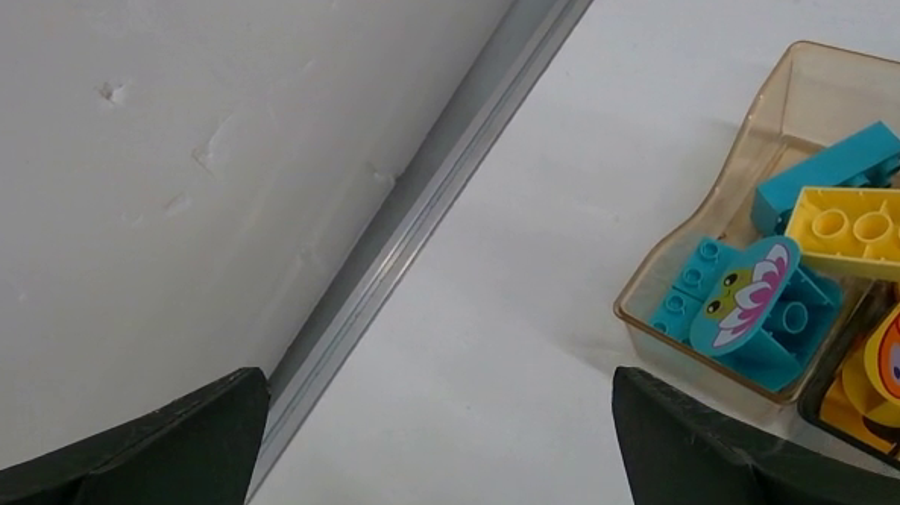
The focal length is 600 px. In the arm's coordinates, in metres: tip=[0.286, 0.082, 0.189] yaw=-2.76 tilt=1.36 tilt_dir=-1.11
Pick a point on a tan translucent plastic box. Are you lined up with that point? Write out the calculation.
Tan translucent plastic box: at (823, 93)
Spot straight below the gripper: (567, 492)
Offset right in the picture ~ 0.151 m
Offset up in the picture ~ 0.172 m
Picture right, in the arm's axes = (cos(yaw), sin(yaw)) = (cos(-2.76), sin(-2.76)) = (-0.928, -0.372)
Picture up, in the arm's axes = (-sin(yaw), cos(yaw)) = (0.372, -0.928)
Move = offset right * picture right + offset up * picture up = 0.151 * (-0.928, -0.372) + 0.172 * (0.372, -0.928) = (-0.076, -0.216) m
New position = tip + move = (0.286, 0.082) + (-0.076, -0.216) = (0.210, -0.134) m
Distance to move = sqrt((-0.076)**2 + (-0.216)**2) = 0.229 m
Lined up (within 0.02 m)? 0.229 >= 0.02, so no
